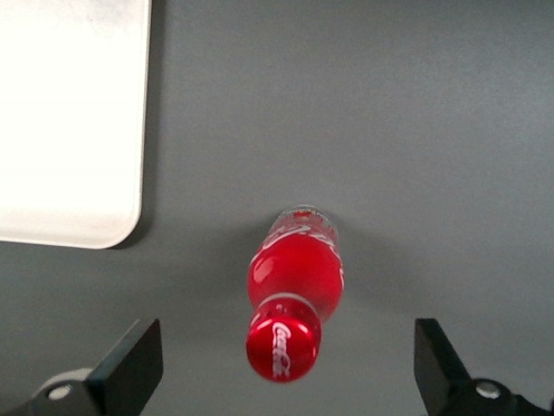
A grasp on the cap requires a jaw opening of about 25 millimeters.
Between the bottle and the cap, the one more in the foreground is the cap.
